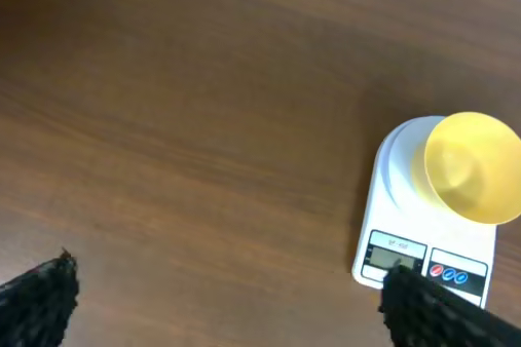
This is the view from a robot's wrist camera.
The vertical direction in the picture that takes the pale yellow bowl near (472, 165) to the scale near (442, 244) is down.
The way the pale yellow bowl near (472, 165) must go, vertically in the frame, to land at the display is down.
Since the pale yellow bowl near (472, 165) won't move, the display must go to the right in the image to meet it.
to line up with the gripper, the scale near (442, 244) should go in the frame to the left.
